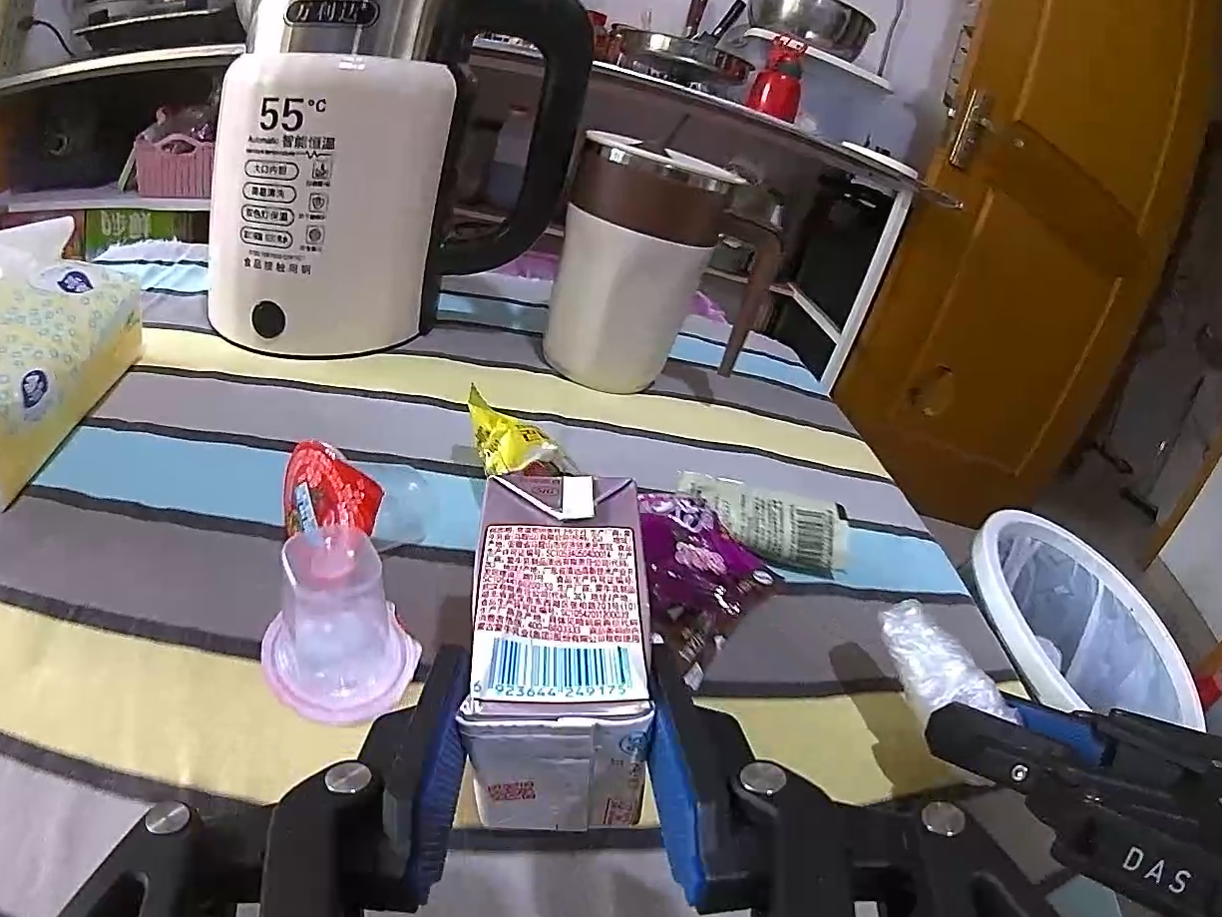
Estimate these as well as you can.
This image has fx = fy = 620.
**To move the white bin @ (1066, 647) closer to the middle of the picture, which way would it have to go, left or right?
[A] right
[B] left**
B

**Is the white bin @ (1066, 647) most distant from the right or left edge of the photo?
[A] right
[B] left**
B

